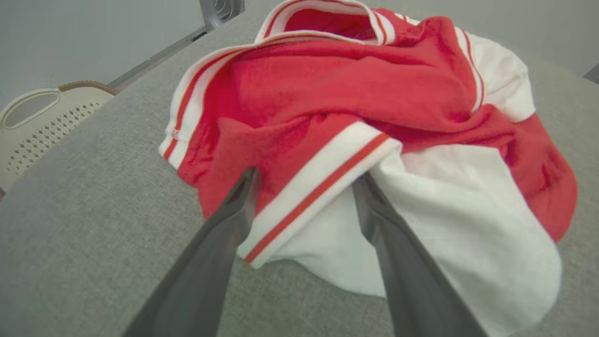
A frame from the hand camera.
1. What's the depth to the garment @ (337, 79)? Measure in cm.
Roughly 11.0cm.
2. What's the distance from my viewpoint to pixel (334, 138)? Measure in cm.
9.2cm.
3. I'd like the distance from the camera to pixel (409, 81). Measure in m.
0.112m.
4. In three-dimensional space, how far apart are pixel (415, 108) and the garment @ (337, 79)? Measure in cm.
approx 3.9cm
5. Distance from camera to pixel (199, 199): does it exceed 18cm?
no
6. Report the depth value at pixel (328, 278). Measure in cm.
It's about 10.5cm away.
